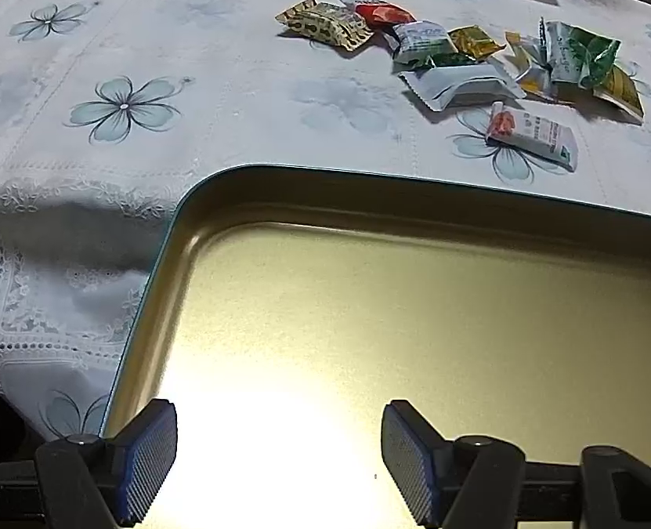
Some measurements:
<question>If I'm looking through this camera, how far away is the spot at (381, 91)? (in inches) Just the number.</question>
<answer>15.5</answer>
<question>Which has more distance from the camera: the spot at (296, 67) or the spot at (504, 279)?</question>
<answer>spot at (296, 67)</answer>
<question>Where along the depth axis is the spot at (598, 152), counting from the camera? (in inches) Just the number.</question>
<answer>14.6</answer>
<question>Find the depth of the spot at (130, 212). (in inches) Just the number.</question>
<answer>12.2</answer>
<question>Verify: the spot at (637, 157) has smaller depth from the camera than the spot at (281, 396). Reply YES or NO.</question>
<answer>NO.</answer>
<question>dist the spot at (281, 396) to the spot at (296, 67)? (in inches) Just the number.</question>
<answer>10.3</answer>
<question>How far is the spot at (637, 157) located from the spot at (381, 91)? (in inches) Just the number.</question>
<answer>7.6</answer>
